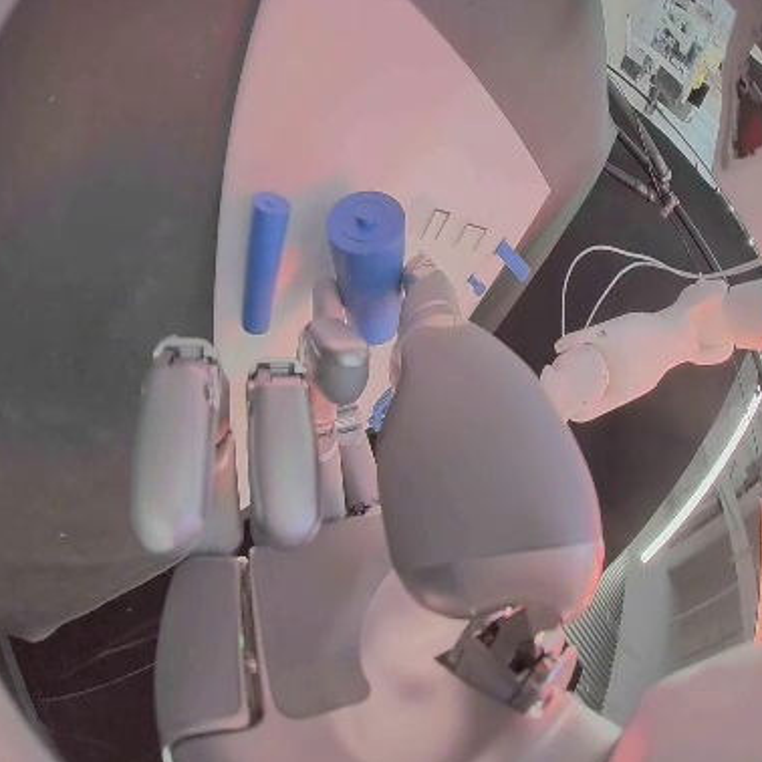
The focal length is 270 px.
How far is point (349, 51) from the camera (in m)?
0.073
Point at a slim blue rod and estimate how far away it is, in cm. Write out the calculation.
Location: (269, 263)
Opposite edges: (257, 334), (272, 194)
Span in the image = sqrt((272 - 257)^2 + (334 - 194)^2) = 141 px
Physical span: about 4.9 cm
Depth = focal length * physical span / span in the image = 270 * 4.9 / 141 = 9.4 cm
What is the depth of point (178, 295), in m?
0.092
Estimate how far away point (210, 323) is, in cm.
11.3
